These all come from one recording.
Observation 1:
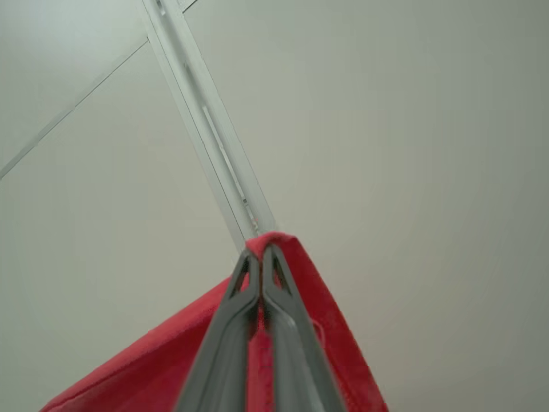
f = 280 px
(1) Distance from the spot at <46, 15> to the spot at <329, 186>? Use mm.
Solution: about 626 mm
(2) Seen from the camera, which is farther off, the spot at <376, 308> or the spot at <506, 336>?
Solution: the spot at <376, 308>
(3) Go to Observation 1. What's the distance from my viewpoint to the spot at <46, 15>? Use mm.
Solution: about 522 mm
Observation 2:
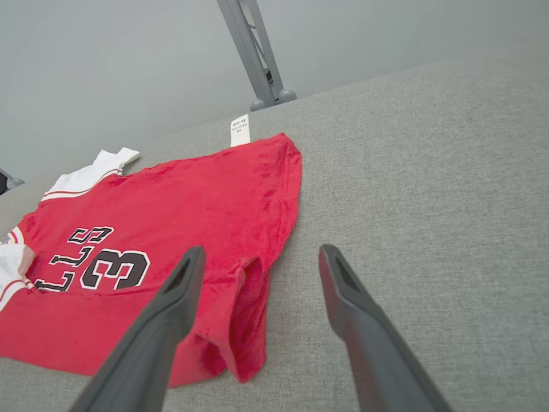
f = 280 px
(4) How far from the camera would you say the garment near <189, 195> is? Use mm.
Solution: about 288 mm
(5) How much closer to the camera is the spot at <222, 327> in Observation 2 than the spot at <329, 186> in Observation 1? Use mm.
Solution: 266 mm
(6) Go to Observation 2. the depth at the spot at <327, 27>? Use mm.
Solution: about 552 mm
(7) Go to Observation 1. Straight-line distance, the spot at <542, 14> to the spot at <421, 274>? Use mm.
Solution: about 306 mm
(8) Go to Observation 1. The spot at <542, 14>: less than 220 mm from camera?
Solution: no
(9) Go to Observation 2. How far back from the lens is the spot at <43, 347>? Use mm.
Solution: about 213 mm
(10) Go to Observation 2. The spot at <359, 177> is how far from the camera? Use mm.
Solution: about 243 mm
